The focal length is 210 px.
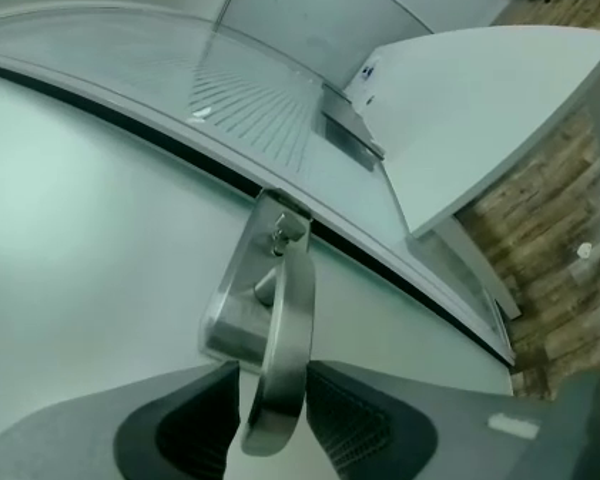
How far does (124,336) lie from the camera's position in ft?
0.320

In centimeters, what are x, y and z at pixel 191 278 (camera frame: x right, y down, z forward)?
(-8.2, 2.9, 14.8)

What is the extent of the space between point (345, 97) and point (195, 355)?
158.7 cm

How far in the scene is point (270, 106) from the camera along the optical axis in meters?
0.495

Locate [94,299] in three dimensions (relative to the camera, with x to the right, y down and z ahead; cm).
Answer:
(-13.0, 3.6, 9.7)

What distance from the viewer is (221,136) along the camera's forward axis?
0.797ft

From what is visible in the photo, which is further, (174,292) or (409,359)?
(409,359)

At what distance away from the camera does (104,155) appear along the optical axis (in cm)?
15.8

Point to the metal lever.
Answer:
(278, 341)

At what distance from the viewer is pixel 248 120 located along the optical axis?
379 mm

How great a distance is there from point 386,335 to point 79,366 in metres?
0.298

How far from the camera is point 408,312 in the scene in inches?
12.13

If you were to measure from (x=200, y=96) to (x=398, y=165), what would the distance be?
0.472m

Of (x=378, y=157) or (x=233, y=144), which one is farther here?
(x=378, y=157)

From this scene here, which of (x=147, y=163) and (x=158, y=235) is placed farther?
(x=147, y=163)

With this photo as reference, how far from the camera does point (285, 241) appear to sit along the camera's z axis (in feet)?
0.648

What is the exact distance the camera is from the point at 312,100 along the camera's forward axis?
82.6cm

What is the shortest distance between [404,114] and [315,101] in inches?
15.27
